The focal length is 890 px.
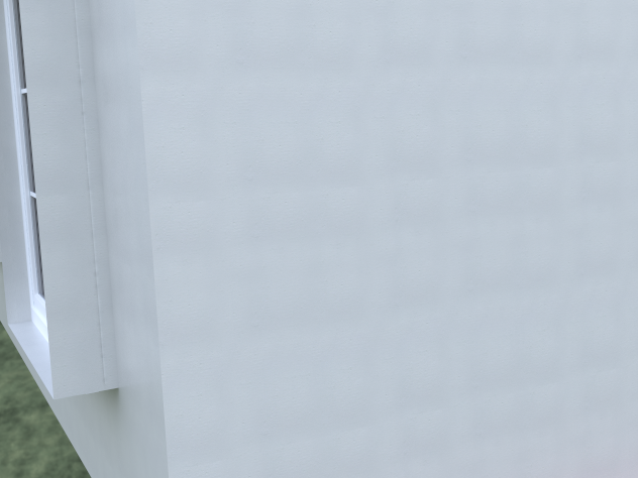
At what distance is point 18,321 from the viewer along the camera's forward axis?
197 inches

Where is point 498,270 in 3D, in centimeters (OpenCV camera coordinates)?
(74, 13, 367)

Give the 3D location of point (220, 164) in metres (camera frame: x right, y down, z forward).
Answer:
(-0.34, -0.26, 3.10)

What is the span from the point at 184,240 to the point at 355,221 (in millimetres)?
667

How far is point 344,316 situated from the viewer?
11.1 feet

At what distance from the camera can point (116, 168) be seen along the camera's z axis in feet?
11.1

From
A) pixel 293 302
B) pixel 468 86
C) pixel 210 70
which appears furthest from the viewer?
pixel 468 86

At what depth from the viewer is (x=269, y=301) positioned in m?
3.24

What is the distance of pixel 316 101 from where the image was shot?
127 inches

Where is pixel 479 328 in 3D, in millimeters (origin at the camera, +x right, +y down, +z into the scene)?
(656, 366, 3666)

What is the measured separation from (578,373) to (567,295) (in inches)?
14.2

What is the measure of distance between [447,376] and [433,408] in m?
0.14

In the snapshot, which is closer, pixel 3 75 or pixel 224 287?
pixel 224 287

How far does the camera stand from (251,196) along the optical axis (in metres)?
3.17

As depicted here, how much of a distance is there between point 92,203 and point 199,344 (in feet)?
2.81

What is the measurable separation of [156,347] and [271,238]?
0.55 m

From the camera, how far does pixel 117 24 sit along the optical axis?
124 inches

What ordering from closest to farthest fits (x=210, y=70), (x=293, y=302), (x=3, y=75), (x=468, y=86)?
(x=210, y=70)
(x=293, y=302)
(x=468, y=86)
(x=3, y=75)

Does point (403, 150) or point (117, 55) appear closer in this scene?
point (117, 55)

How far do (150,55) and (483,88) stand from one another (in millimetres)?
1345

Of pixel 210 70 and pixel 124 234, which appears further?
pixel 124 234

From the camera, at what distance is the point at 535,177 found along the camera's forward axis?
3703mm

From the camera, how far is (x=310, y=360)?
11.0ft
